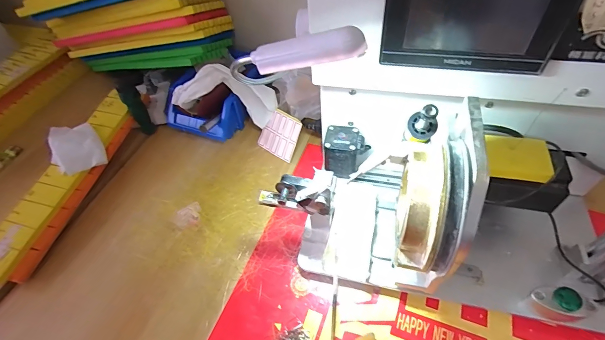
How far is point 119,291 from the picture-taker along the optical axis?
0.426 m

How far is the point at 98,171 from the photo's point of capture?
0.524 metres

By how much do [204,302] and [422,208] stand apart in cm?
29.4

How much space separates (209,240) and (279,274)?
113mm

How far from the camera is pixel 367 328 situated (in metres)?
0.377

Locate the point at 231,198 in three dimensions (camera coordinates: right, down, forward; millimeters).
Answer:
(-109, 44, 499)

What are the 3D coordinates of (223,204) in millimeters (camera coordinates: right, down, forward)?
(-118, 52, 489)

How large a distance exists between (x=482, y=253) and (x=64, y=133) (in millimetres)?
636

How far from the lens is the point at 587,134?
36.6 centimetres

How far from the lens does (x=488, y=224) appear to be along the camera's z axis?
16.88 inches

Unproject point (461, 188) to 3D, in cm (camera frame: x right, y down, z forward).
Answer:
(11.9, 1.4, 24.8)

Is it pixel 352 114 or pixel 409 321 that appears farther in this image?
pixel 352 114

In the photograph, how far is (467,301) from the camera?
15.09 inches

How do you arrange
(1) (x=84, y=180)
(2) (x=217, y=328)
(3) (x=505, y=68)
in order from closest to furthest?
(3) (x=505, y=68) → (2) (x=217, y=328) → (1) (x=84, y=180)

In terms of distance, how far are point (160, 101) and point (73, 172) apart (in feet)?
0.656

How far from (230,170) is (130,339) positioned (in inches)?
10.36

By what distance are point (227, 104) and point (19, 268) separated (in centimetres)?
36.6

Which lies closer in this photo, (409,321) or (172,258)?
(409,321)

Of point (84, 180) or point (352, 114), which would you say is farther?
point (84, 180)

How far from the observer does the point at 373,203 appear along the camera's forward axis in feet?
1.418

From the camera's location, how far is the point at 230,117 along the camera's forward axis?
0.546 m

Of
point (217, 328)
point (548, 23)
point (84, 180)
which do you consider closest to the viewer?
point (548, 23)

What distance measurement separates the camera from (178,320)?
39.8 cm
